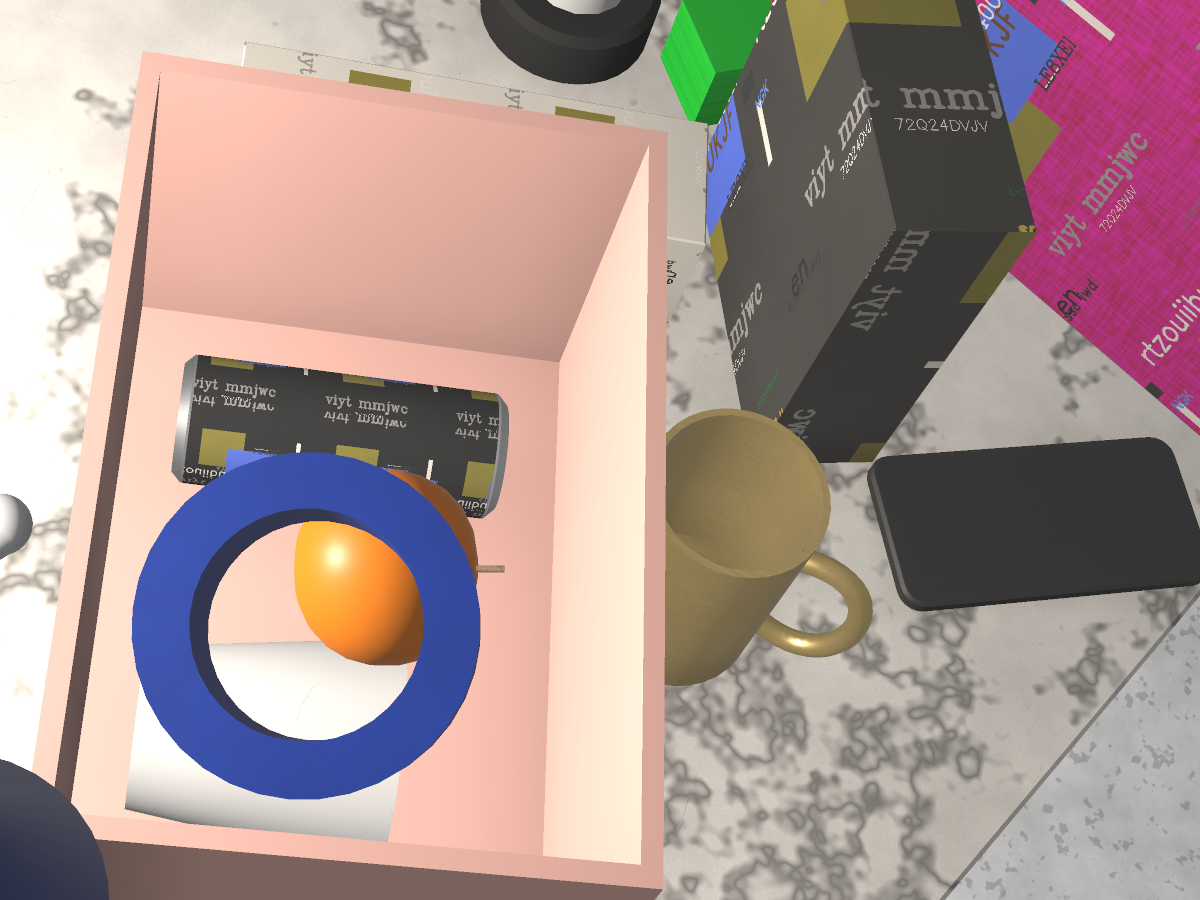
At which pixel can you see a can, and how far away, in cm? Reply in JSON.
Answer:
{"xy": [341, 422], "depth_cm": 87.6}

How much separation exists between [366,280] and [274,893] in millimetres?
304

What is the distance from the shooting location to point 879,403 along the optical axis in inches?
36.90

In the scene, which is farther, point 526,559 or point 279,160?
point 526,559

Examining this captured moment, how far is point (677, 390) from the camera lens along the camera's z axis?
98.5 cm

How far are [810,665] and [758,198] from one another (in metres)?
0.207

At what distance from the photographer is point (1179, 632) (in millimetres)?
1753

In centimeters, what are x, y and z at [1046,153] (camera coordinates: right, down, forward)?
(26.9, -17.8, 130.3)

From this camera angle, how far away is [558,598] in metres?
0.902

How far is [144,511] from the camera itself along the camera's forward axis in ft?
2.937

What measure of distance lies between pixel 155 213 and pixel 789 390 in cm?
27.4

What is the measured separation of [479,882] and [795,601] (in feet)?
0.968

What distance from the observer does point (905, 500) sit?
0.975 m

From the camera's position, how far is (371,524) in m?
0.711

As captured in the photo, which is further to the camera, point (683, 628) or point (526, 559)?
point (526, 559)

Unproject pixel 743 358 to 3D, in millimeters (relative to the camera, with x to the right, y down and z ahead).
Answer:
(65, -41, 982)

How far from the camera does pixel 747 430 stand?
0.863 metres

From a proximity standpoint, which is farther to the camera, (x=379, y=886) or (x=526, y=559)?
(x=526, y=559)
